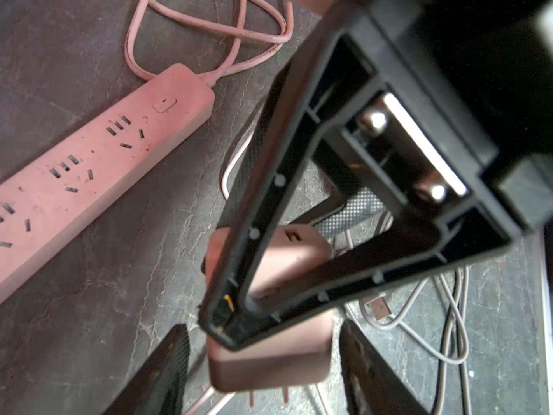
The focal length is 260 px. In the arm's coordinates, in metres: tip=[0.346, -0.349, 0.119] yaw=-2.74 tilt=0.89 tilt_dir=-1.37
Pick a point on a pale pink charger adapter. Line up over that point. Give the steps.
Pale pink charger adapter: pixel (268, 359)
Going straight down, the gripper lands at: (264, 334)
Offset right in the picture: about -0.001 m
Offset up in the picture: about -0.005 m
Picture right, in the arm's axes = (cos(yaw), sin(yaw)) = (cos(-2.74), sin(-2.74)) = (-0.920, -0.391)
Picture up, in the arm's axes = (-sin(yaw), cos(yaw)) = (0.391, -0.920)
Move = offset right * picture right + offset up * picture up = -0.001 * (-0.920, -0.391) + (-0.005) * (0.391, -0.920) = (-0.001, 0.005) m
Target = tip + move = (0.346, -0.349) + (-0.001, 0.005) = (0.345, -0.344) m
Distance to move = sqrt((-0.001)^2 + 0.005^2) = 0.005 m
Already lined up (within 0.02 m)? 0.005 < 0.02, so yes
